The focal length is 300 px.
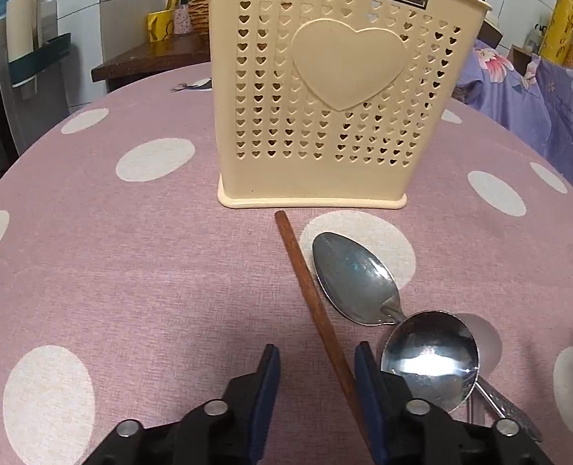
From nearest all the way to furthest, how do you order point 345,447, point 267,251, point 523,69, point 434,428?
1. point 434,428
2. point 345,447
3. point 267,251
4. point 523,69

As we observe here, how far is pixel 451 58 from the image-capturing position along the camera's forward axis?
12.3 cm

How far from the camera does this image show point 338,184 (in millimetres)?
190

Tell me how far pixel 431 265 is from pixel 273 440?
13.5 centimetres

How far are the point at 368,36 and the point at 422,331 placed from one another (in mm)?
138

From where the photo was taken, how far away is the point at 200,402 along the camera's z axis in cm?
10.9

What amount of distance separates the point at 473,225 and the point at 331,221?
0.12 metres

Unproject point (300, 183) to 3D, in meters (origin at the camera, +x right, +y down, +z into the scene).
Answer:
(0.008, -0.031, 0.188)

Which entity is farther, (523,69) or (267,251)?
(523,69)

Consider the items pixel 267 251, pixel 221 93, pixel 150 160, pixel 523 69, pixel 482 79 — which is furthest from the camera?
pixel 523 69

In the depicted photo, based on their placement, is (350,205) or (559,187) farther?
(559,187)

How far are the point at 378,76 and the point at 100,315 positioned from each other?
18.8 centimetres

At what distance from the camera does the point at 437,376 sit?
10.0 centimetres

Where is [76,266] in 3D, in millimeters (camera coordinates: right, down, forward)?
(-132, 16, 154)

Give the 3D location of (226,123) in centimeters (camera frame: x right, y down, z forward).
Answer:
(-3.3, -5.9, 15.3)

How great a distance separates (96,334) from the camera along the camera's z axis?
125mm

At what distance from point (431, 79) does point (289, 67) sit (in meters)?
0.07

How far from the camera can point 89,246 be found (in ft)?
0.54

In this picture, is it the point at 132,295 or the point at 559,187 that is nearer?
the point at 132,295

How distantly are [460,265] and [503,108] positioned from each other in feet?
1.96

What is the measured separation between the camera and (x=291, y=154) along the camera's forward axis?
0.562 feet

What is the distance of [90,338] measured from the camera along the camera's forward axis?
0.12 m

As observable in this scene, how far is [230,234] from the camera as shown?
177mm
